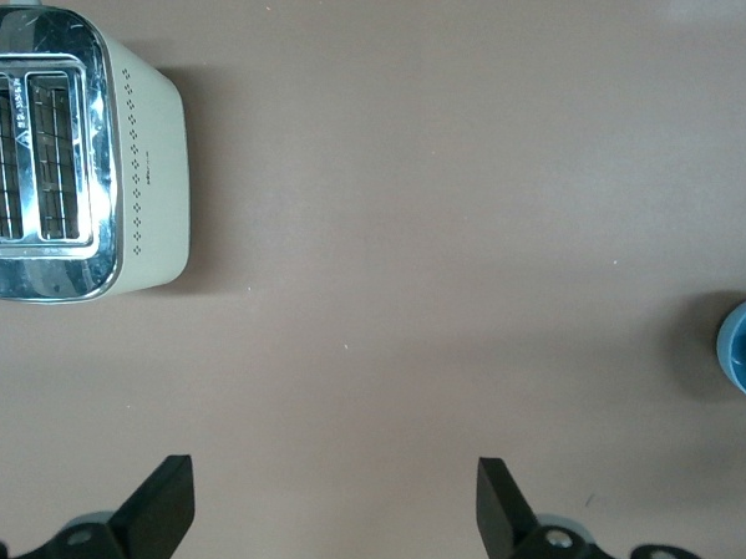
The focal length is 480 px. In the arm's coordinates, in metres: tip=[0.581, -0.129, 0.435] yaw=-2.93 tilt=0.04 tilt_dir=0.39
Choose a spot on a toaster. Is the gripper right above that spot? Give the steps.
Toaster: pixel (77, 174)
Where the gripper would land: (372, 320)
Error right in the image ≈ -0.249 m
Error up in the image ≈ 0.155 m
Image right, in the arm's axes = (cos(yaw), sin(yaw)) = (cos(-2.93), sin(-2.93)) = (-0.978, -0.210)
Image up, in the arm's axes = (-sin(yaw), cos(yaw)) = (0.210, -0.978)
Move = error right * image right + error up * image up = -0.249 * (-0.978, -0.210) + 0.155 * (0.210, -0.978) = (0.276, -0.099) m
New position = tip + move = (0.581, -0.129) + (0.276, -0.099) = (0.857, -0.228) m
Length of the move = sqrt(0.276^2 + (-0.099)^2) = 0.293 m
Lined up (within 0.02 m)? 0.293 >= 0.02, so no
